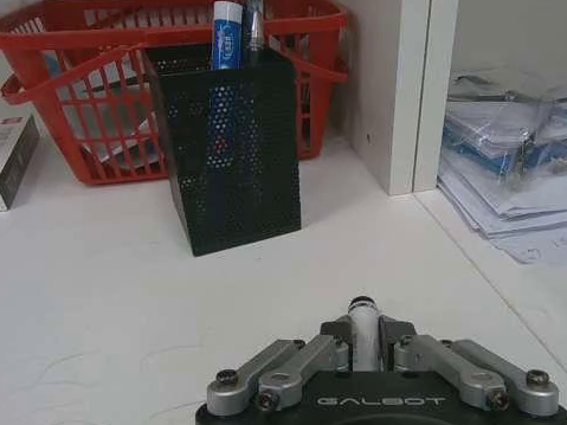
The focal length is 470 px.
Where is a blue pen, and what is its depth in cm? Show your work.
Position in the image: (227, 32)
Opposite edges: (213, 35), (242, 36)
Size in pixels = sqrt((242 - 213)^2 + (36 - 35)^2) = 29 px
Physical size ≈ 1.7 cm
Depth = focal length * physical size / size in pixels = 470 * 1.7 / 29 = 27.6 cm
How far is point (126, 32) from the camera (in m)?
0.28
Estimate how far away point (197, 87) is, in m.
0.23
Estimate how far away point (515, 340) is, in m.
0.23
